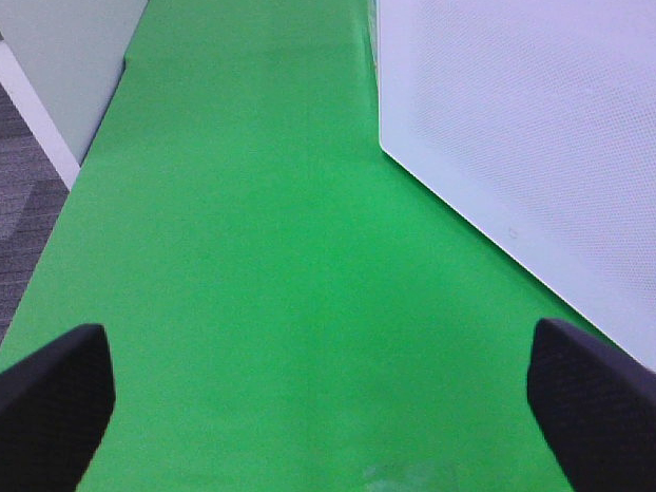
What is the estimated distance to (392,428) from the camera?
1.229ft

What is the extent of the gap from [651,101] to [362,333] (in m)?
0.255

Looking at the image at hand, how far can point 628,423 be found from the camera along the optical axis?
90 millimetres

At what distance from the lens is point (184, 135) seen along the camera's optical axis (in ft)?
2.083

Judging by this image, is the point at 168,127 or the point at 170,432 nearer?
the point at 170,432

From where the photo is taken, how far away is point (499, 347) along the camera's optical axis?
40.6 centimetres

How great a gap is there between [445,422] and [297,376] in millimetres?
114

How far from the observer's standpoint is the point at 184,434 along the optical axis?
0.388m

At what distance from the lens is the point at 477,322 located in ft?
1.387

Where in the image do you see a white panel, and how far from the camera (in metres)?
[61, 57], 0.614 metres

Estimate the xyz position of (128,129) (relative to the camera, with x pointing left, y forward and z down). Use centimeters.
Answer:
(25.4, 65.6, -14.8)

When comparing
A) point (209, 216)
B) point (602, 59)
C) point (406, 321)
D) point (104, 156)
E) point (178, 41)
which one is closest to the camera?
point (602, 59)

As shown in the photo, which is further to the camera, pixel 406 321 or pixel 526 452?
pixel 406 321

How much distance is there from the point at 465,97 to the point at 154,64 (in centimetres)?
53.6

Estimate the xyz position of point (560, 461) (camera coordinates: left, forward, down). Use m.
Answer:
(-0.048, 0.111, 0.045)

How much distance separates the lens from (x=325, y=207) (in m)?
0.526

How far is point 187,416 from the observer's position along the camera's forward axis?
39.7 centimetres

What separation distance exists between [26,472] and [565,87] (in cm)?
32.5
